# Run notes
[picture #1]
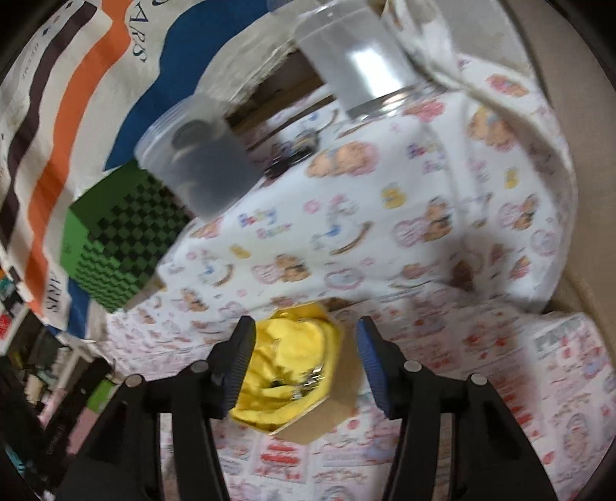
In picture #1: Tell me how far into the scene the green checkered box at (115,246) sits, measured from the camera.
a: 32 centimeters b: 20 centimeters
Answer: b
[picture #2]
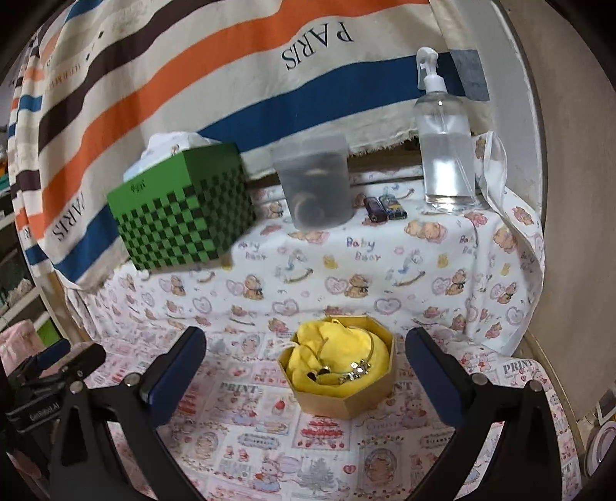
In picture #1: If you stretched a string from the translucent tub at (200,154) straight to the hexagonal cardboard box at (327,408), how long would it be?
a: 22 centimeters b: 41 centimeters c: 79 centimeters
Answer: a
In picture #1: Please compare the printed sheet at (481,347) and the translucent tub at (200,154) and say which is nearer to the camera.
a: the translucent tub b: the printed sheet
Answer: b
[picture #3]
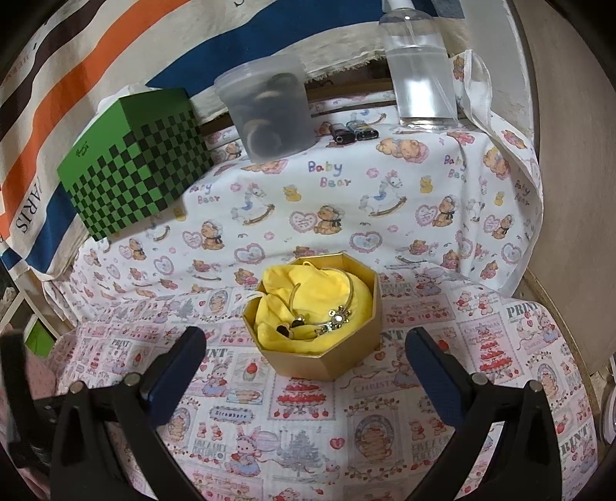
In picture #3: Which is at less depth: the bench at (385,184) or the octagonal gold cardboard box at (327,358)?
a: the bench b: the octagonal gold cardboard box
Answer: b
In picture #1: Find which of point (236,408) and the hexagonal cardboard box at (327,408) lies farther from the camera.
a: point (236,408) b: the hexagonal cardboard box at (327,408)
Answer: a
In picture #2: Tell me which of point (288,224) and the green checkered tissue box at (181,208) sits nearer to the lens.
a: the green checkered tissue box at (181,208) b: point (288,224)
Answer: a
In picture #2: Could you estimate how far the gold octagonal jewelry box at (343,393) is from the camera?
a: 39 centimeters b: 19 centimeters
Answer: b
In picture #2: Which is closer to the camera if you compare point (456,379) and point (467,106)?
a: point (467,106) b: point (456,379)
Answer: b
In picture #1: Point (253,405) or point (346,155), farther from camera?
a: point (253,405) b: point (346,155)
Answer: a
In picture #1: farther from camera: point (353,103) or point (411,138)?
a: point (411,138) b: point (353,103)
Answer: b
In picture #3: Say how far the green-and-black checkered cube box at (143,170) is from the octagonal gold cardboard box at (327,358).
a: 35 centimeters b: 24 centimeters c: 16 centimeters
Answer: b
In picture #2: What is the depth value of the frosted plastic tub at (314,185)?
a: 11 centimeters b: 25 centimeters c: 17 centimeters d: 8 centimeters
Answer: b
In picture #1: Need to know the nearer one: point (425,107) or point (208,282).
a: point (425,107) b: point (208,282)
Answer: a
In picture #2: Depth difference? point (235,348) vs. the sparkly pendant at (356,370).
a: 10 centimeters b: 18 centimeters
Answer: a
